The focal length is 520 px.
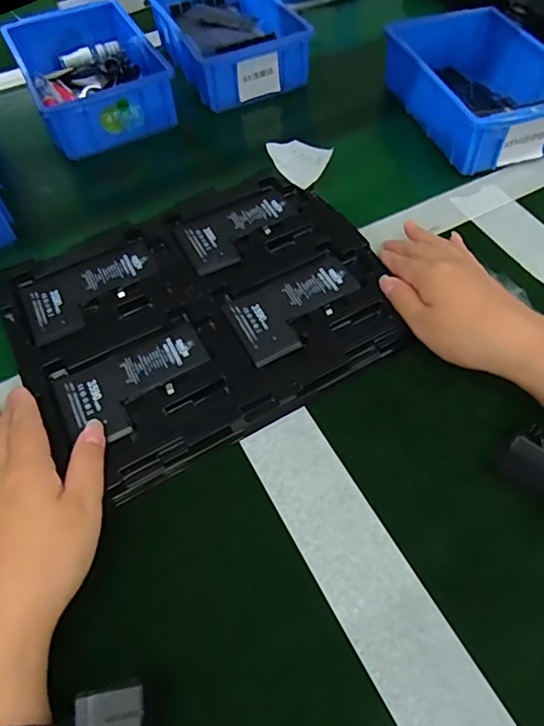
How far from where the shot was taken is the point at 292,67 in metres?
0.56

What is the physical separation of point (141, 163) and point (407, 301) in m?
0.39

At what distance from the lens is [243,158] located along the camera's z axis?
60.7cm

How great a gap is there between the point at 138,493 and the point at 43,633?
7.9cm

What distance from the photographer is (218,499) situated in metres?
0.32

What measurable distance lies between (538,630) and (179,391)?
0.824 feet

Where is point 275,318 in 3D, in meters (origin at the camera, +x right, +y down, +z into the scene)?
(0.003, -0.034, 0.385)

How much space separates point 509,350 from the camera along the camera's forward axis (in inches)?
12.22

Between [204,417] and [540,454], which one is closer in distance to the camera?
[540,454]

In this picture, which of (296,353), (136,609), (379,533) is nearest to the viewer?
(136,609)

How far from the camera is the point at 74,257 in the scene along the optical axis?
17.22 inches

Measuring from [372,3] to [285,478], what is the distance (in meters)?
0.74

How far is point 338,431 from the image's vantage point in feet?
1.16

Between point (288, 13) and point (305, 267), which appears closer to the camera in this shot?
point (305, 267)

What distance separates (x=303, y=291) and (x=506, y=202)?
217 mm

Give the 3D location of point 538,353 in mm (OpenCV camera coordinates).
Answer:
(158, -6, 303)

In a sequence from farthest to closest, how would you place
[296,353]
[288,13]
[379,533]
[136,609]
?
[288,13], [296,353], [379,533], [136,609]

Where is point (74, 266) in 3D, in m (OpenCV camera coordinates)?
(-0.161, -0.080, 0.430)

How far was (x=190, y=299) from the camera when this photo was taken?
39.7 cm

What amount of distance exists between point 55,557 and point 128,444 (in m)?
0.08

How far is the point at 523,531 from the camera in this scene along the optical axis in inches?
12.04

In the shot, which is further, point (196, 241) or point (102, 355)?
point (196, 241)

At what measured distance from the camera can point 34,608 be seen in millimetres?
265
